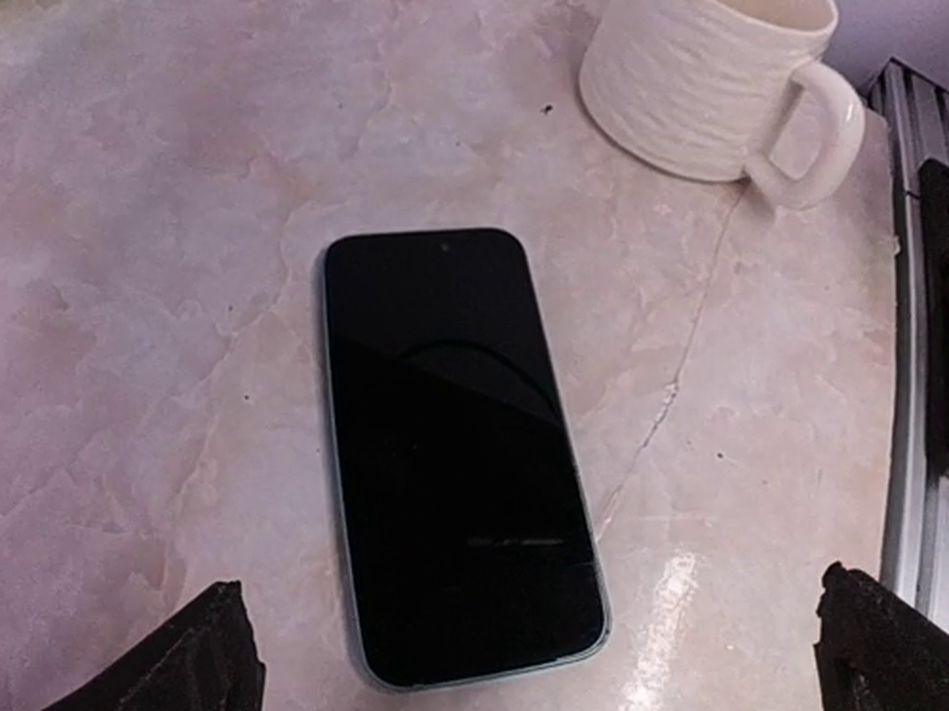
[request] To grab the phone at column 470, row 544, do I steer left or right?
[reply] left
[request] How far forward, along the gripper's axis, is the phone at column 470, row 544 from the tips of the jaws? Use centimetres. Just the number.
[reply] 7.0
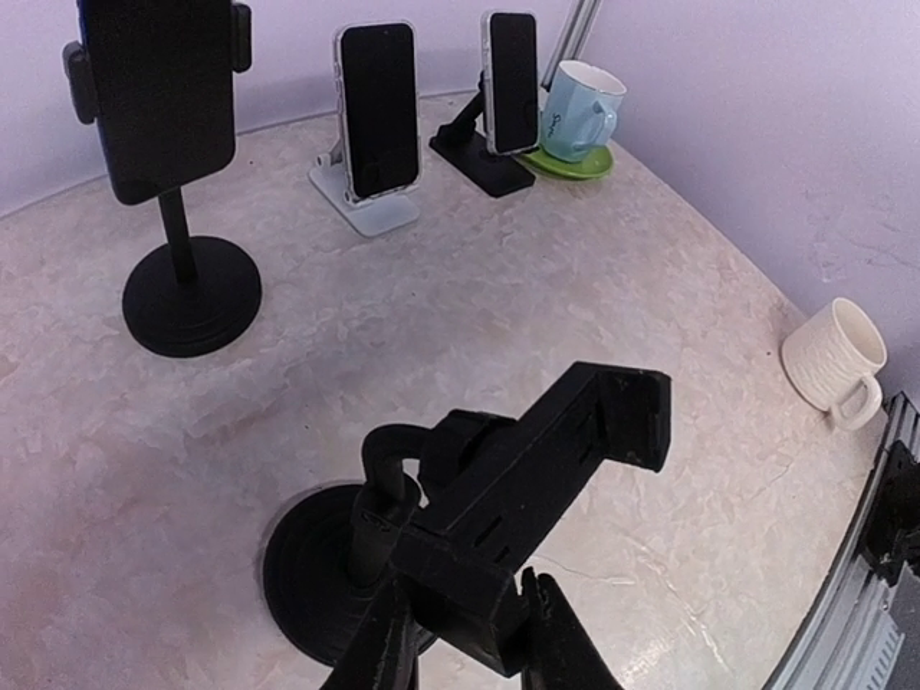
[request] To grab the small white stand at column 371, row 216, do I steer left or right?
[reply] left
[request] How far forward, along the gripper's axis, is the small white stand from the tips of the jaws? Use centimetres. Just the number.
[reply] 39.0
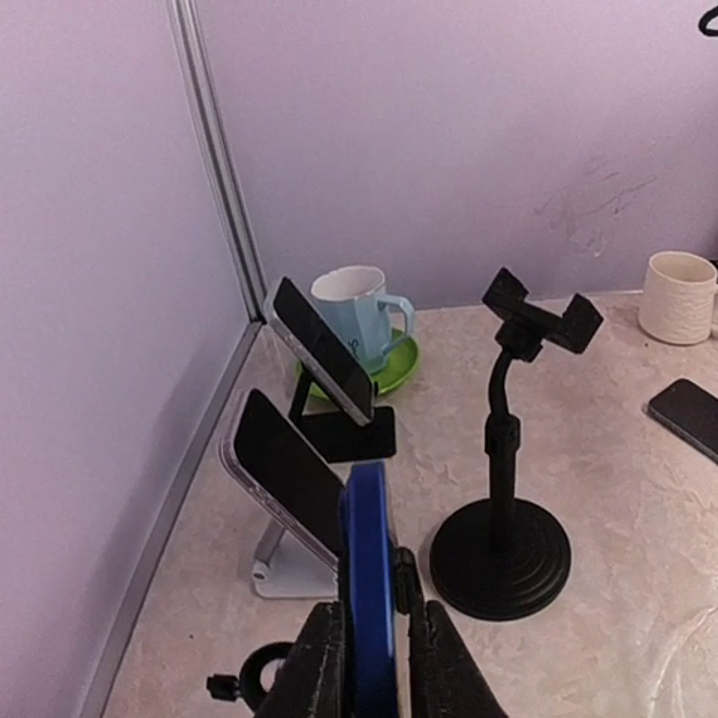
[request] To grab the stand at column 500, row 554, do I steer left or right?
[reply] right
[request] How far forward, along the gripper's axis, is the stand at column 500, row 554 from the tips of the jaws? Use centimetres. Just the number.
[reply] 21.3
